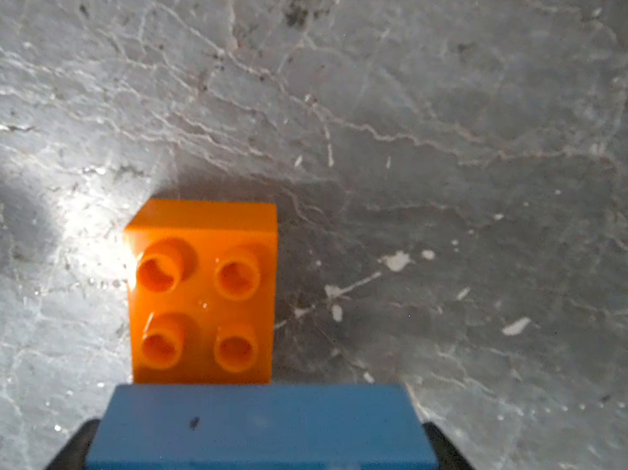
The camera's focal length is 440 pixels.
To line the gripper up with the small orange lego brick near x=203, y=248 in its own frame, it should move 1.4 centimetres to the left and 3.9 centimetres up.
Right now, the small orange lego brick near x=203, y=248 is 4.3 centimetres from the gripper tips.
